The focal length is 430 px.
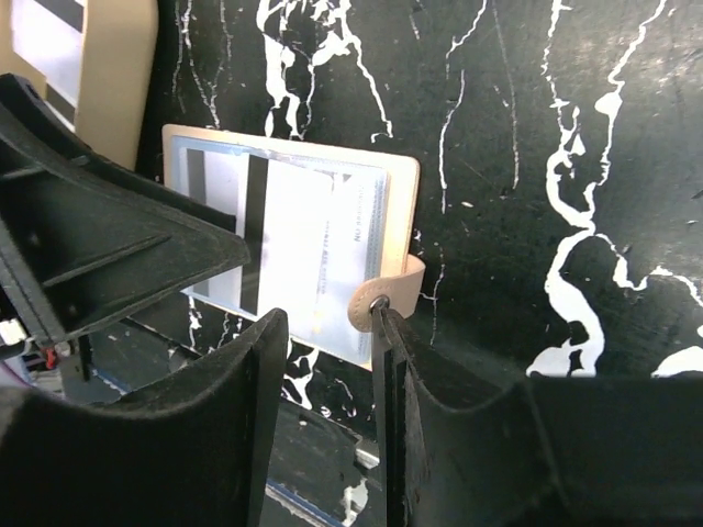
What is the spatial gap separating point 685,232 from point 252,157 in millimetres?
180

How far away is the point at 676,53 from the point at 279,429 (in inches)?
10.33

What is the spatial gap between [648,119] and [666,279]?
53 millimetres

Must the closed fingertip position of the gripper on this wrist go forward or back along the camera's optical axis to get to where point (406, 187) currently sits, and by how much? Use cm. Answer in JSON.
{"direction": "forward", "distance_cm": 3.0}

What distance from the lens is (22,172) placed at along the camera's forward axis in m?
0.149

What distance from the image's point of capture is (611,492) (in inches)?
1.14

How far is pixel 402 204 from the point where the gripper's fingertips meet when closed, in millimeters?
61

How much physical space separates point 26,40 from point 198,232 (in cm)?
18.0

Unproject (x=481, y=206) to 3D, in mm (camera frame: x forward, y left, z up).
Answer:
(170, -51, 24)

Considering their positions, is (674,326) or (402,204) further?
(402,204)

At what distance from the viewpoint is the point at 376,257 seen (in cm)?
19.0

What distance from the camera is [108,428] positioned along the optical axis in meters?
0.042

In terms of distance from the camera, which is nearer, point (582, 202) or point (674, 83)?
point (674, 83)

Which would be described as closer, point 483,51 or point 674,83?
point 674,83

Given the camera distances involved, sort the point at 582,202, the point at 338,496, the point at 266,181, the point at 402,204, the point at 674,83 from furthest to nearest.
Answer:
the point at 338,496 → the point at 266,181 → the point at 402,204 → the point at 582,202 → the point at 674,83

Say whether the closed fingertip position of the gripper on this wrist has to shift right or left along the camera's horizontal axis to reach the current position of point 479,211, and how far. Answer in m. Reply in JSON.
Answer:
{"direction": "right", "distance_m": 0.058}

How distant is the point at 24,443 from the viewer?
0.032 metres

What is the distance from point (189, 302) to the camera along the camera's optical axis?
28.4 cm

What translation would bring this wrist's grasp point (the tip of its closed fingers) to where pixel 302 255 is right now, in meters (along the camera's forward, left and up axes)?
(0.060, 0.016, 0.023)

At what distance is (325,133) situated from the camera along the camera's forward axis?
19.8 centimetres

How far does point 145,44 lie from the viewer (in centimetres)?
22.4

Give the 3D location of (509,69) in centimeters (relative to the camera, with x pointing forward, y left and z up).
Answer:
(15.2, -5.6, 7.0)

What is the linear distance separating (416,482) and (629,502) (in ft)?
0.158

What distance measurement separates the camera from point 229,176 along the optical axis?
0.223 metres

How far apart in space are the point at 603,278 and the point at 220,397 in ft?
0.458

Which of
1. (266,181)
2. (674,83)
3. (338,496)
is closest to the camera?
(674,83)

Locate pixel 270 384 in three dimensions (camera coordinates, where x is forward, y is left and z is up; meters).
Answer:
(0.117, 0.022, -0.032)
